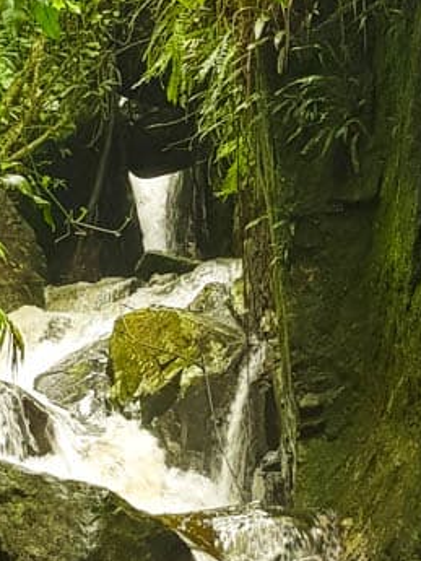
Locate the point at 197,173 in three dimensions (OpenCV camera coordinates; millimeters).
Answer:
(-200, -1596, 16857)

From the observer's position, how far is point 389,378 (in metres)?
7.03

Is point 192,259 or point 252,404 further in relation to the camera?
point 192,259

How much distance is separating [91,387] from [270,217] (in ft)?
15.0

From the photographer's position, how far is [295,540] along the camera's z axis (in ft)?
23.2

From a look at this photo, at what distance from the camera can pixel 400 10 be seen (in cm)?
699

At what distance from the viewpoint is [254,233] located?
9.52 meters

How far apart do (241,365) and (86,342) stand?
3471mm

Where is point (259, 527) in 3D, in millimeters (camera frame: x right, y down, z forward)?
(312, 1588, 7233)

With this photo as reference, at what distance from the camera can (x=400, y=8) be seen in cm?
699

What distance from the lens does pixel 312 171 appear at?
777 cm

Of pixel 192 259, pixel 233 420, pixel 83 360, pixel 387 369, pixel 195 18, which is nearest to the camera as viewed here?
pixel 387 369

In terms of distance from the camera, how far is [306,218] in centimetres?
777

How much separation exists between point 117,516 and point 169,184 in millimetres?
11596

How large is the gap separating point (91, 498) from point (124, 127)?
9.89 metres

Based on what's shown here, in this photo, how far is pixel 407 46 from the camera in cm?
696

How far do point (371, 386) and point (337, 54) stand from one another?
7.19 ft

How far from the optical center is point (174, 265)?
1537 centimetres

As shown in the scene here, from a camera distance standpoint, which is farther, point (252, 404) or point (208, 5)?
point (252, 404)

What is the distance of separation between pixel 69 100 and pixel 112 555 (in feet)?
23.0

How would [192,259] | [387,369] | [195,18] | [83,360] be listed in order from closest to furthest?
1. [387,369]
2. [195,18]
3. [83,360]
4. [192,259]

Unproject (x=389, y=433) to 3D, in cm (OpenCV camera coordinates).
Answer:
(108, 92, 685)

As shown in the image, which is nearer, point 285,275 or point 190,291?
point 285,275
